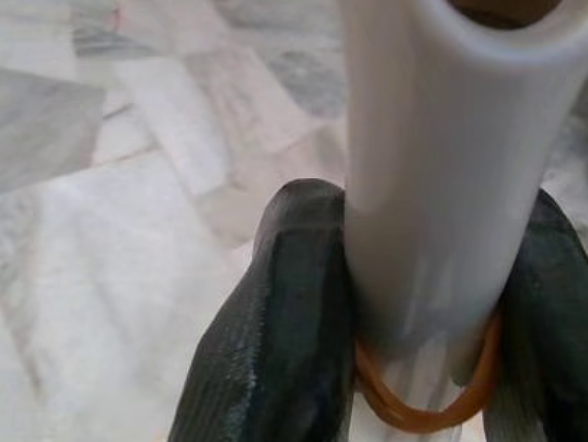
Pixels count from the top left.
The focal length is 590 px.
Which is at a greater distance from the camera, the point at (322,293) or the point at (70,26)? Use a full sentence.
Looking at the point at (322,293) and the point at (70,26), the one further back is the point at (70,26).
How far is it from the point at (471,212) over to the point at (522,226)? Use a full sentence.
The vector from the point at (471,212) to the point at (522,226) has a length of 0.009 metres.
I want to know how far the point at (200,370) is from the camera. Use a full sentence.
In this image, the depth of the point at (200,370) is roughly 0.064 metres.
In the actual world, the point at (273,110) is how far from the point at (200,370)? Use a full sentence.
A straight line from the point at (273,110) to the point at (200,370) would be 1.138 metres long.
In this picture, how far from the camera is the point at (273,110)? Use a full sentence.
Along the camera's viewing axis, the point at (273,110) is 1.177 metres out.
